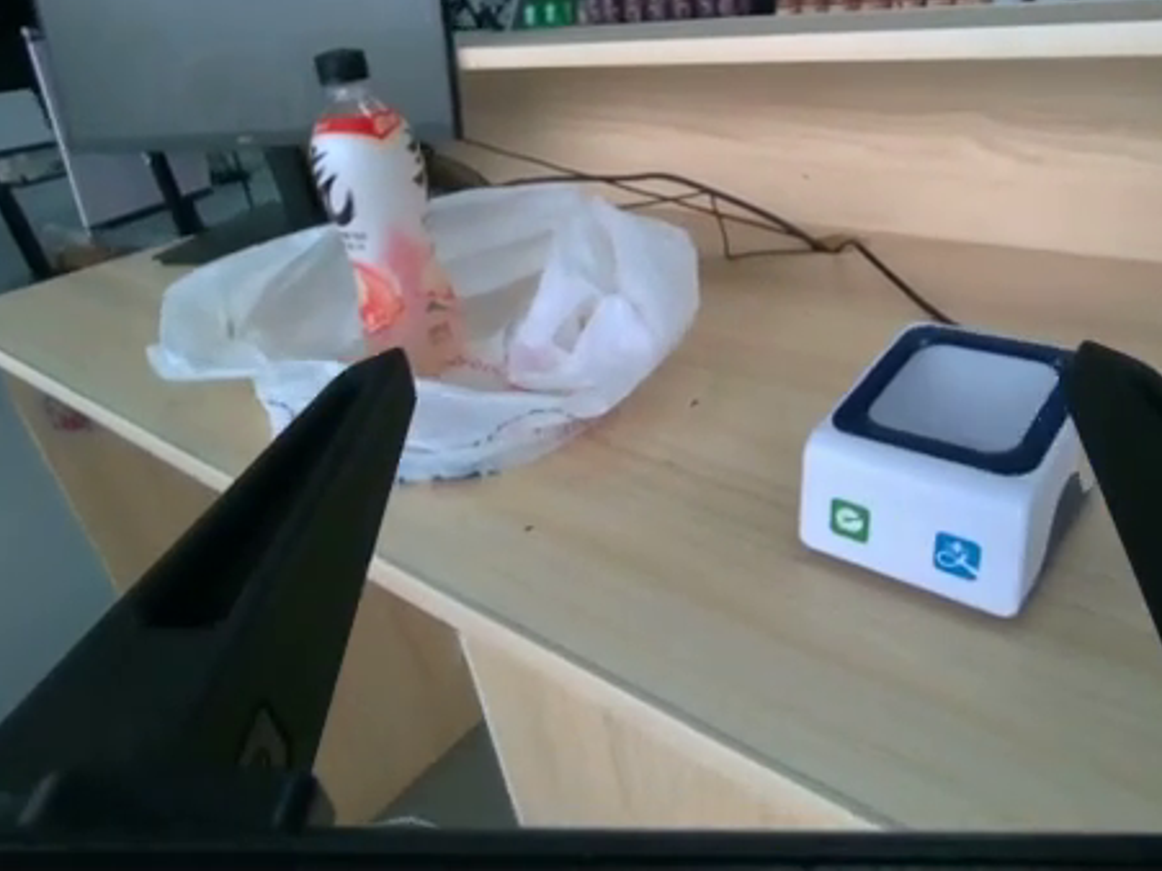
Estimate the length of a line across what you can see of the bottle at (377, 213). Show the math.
True size ≈ 5.8 cm
Endpoints: (336, 226), (425, 200)
Apparent size = √((425 - 336)² + (226 - 200)²) = 93 px
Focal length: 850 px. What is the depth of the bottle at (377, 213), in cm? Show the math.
Depth = focal length · true size / apparent size = 850 · 5.8 / 93 = 53.0 cm
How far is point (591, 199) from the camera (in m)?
0.61
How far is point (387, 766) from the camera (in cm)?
136.9
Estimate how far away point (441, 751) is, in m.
1.45
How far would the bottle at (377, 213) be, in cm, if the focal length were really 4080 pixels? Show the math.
Depth = focal length · true size / apparent size = 4080 · 5.8 / 93 = 254.5 cm
